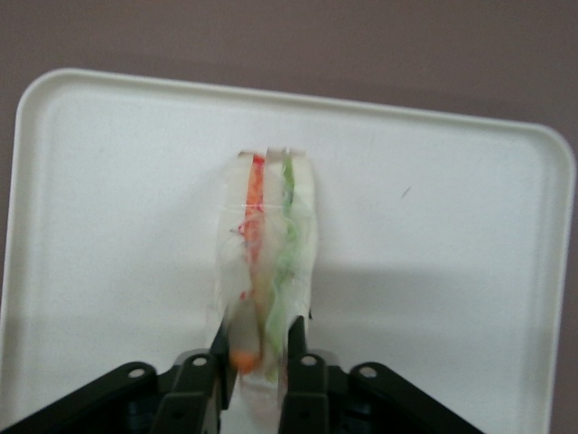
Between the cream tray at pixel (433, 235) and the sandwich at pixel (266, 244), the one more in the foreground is the sandwich.
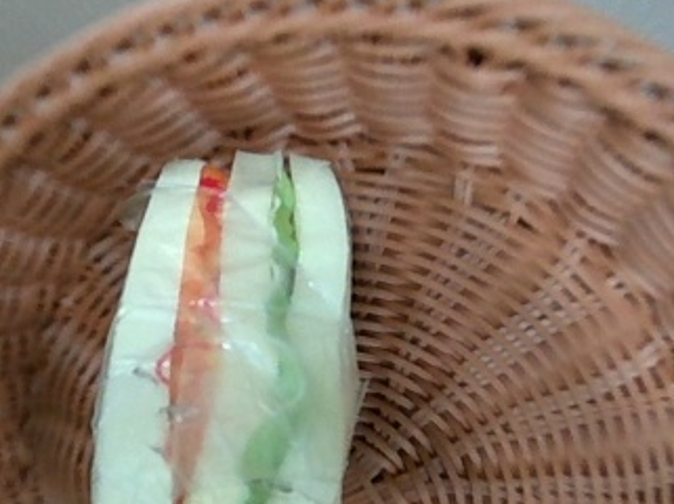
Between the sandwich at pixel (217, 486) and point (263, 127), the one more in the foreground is the sandwich at pixel (217, 486).
